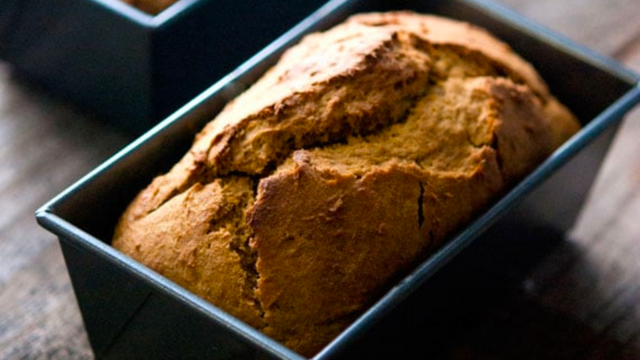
**Question:** Hey, how wide's the loaf of bread seen at (343, 172)? Measure in centimeters. Leave out the unit.
**Answer:** 8.9

**Question:** Quick one: depth of the loaf of bread seen at (343, 172)? Measure in centimeters. Leave out the unit.
**Answer:** 57.6

